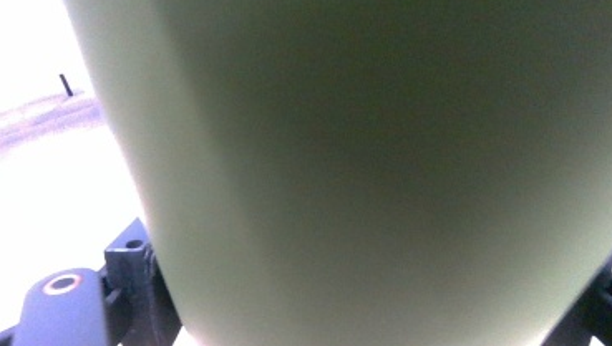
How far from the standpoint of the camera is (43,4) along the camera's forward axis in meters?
1.259

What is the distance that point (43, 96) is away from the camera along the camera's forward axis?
1958 mm

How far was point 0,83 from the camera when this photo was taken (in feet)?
4.253

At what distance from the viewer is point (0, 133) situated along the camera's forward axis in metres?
1.652

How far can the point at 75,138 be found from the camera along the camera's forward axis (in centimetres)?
161.8

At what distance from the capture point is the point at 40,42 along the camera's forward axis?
1.303 meters

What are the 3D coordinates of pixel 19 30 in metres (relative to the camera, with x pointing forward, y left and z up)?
(1.236, 0.987, 0.491)

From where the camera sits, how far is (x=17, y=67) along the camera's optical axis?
1295 mm

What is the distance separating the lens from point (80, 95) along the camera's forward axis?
6.457ft

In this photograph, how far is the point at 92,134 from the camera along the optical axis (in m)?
1.642

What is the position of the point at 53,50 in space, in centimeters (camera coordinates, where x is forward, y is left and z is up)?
(135.2, 95.0, 46.3)
